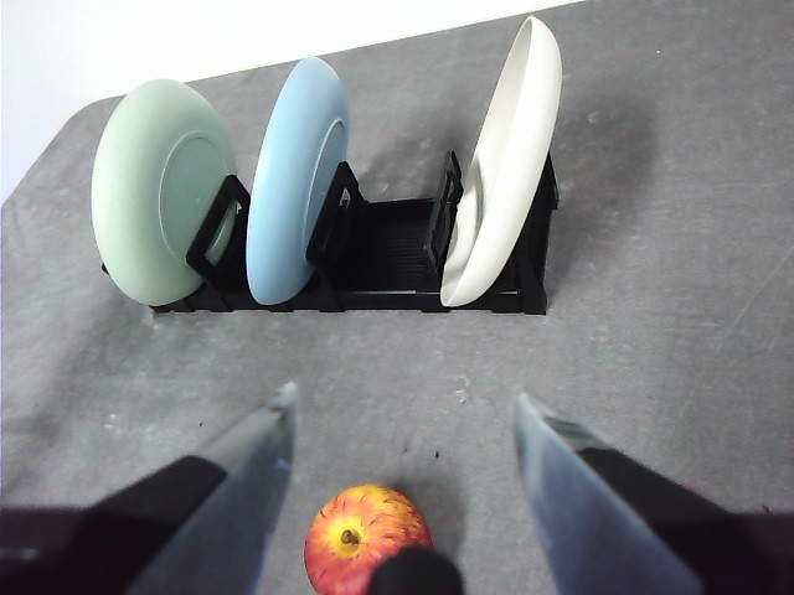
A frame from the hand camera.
**Question:** what sideways move puts the gripper in line with the apple near <362, 539>?
**Answer:** Looks like 2.4 centimetres left.

**Question:** Compared with the jaws, is the green plate near <155, 186> on the left or the right?
**Answer:** Should be left.

**Question:** In the wrist cam, what up/down offset separates the end effector's pointing axis from the apple near <362, 539>?
**Answer:** Estimate: 16.7 centimetres down.

**Question:** Forward gap along the gripper's pointing direction between gripper tips and the apple near <362, 539>?
**Answer:** It's 12.7 centimetres.

**Question:** i need the depth for the green plate near <155, 186>
**Answer:** Close to 43.2 centimetres.

